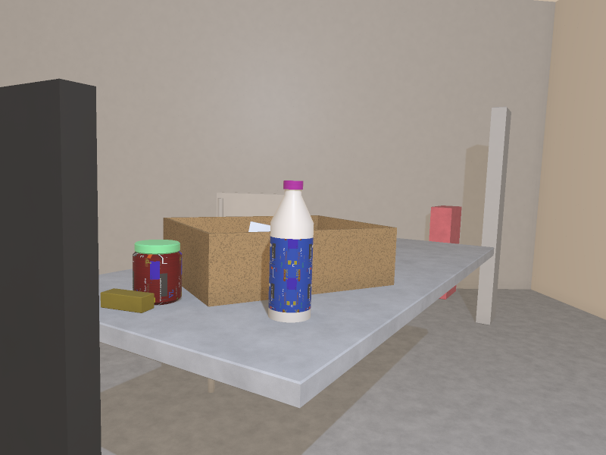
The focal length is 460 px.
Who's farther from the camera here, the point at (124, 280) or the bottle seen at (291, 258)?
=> the point at (124, 280)
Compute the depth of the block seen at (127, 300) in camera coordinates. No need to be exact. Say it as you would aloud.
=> twenty-eight inches
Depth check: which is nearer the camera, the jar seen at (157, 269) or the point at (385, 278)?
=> the jar seen at (157, 269)
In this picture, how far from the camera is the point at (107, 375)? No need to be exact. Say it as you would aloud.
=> eighty-three inches
